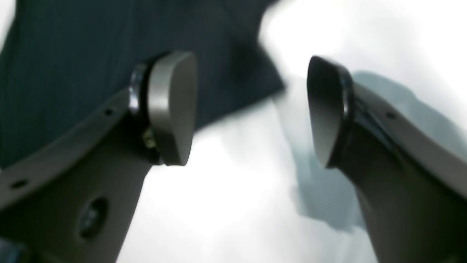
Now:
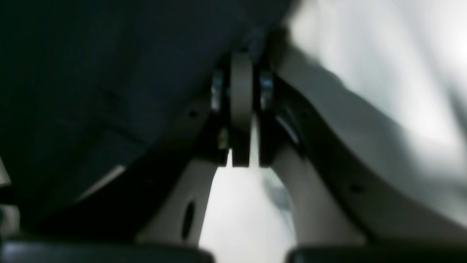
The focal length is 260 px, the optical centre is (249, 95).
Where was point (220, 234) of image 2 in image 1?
[212, 208]
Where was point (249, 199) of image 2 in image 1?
[233, 170]
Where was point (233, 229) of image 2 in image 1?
[222, 200]
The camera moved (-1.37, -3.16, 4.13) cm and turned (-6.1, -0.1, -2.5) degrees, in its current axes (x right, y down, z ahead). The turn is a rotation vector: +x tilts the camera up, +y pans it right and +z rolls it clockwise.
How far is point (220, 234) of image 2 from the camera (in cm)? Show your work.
In image 1: (212, 208)
Lens distortion: small
Without the rotation = (212, 208) rotated by (6.1, 0.1, 2.5) degrees = (210, 175)
Disparity in y = 175 - 234 = -59 px
Pixels from centre = 175 - 95 = 80 px
Depth = (focal length · move down - pixels from centre · move ahead) / disparity = (260 · (-3.16) - 80 · 4.13) / (-59) = (-821.6 - 330.4) / (-59) = -1152 / (-59) = 19.5 cm
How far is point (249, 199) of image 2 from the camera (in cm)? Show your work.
In image 1: (233, 170)
Lens distortion: small
Without the rotation = (233, 170) rotated by (6.1, 0.1, 2.5) degrees = (231, 140)
Disparity in y = 140 - 199 = -59 px
Pixels from centre = 140 - 95 = 45 px
Depth = (focal length · move down - pixels from centre · move ahead) / disparity = (260 · (-3.16) - 45 · 4.13) / (-59) = (-821.6 - 185.85) / (-59) = -1007.45 / (-59) = 17.1 cm
